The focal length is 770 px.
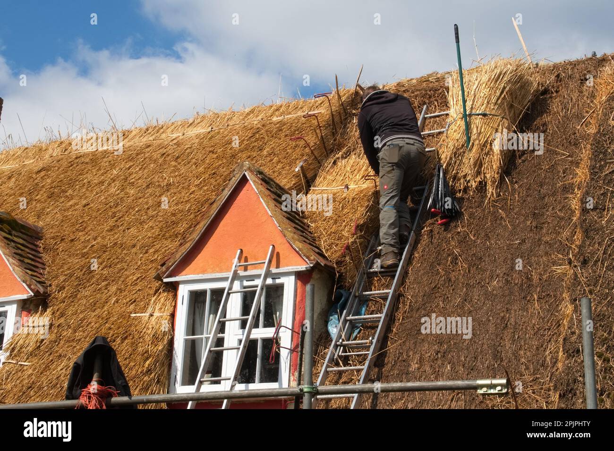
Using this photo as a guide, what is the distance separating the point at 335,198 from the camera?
885cm

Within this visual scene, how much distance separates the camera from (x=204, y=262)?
29.2 feet

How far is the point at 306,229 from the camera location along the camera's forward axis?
8.81 metres

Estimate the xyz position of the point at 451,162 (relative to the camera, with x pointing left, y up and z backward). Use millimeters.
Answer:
(-1626, 705, -8656)

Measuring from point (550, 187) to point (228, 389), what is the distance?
3.90 meters

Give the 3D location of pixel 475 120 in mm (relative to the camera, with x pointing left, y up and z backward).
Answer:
(-1896, 1183, -8648)

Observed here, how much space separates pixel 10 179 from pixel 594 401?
1067 cm

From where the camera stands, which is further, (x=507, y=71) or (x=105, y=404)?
(x=507, y=71)

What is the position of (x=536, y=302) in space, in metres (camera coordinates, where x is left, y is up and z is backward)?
(-2.05, -0.69, -6.88)

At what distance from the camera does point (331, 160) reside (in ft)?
32.8

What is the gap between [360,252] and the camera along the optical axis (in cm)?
838

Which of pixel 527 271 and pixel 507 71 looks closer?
pixel 527 271

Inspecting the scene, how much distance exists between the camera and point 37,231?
11.0 m

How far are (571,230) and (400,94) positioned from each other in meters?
3.93

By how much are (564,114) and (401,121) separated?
1871 millimetres

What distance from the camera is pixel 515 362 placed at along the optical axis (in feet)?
21.4

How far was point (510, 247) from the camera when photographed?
24.9 ft

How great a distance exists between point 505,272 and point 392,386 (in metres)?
2.13

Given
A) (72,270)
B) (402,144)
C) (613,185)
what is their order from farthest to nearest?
(72,270) > (402,144) > (613,185)

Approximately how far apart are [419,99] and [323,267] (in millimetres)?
3264

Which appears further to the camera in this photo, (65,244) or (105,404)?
(65,244)

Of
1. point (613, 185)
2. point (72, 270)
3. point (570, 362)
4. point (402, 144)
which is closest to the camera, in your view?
point (570, 362)

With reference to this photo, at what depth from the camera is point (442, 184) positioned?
8.34 metres
